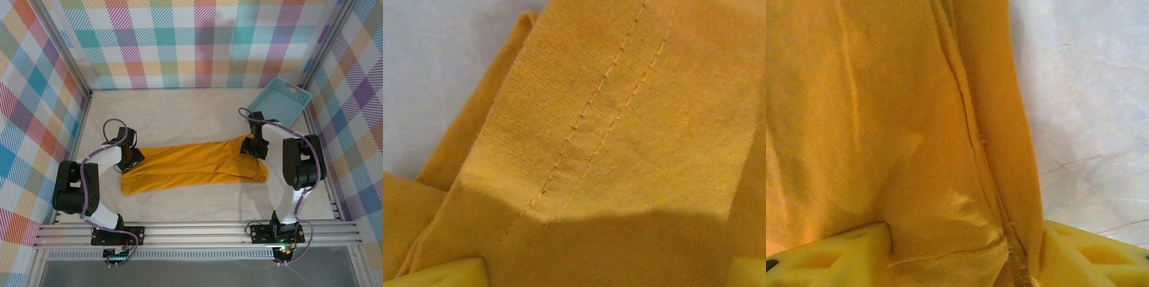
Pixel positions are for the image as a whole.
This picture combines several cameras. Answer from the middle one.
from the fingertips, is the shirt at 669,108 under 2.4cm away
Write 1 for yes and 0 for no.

0

